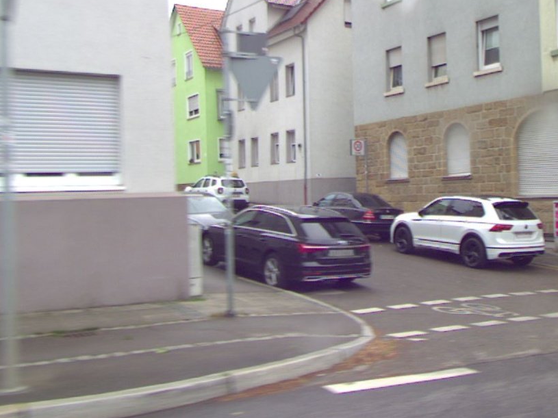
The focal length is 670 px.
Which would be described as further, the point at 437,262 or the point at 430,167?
the point at 430,167

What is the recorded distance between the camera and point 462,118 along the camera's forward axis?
70.6ft

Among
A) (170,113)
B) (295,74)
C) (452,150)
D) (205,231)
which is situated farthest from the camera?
(295,74)

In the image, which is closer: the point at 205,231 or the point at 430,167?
the point at 205,231

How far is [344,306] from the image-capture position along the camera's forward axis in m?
10.3

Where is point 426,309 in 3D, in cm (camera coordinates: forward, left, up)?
(969, -215, -141)

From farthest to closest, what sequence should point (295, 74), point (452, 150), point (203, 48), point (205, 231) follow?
1. point (203, 48)
2. point (295, 74)
3. point (452, 150)
4. point (205, 231)

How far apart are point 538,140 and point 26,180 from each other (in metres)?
14.5

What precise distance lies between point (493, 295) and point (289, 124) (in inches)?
836

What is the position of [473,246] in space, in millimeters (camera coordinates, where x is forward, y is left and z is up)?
(15754, -4627, -861)

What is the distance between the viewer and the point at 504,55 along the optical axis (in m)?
19.8

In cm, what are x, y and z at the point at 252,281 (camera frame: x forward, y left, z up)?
(1252, 47, -127)

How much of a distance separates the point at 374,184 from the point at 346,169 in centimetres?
516

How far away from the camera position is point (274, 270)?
42.2 feet

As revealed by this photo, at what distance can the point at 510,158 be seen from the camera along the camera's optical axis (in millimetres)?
19881

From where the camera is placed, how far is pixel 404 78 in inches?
945

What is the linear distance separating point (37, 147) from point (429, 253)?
10525mm

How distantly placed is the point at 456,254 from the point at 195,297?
890cm

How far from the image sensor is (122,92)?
10324mm

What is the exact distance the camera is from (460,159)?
2194 centimetres

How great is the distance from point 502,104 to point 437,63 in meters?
3.79

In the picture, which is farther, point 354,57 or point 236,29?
point 354,57

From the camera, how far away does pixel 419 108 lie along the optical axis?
23.3 meters
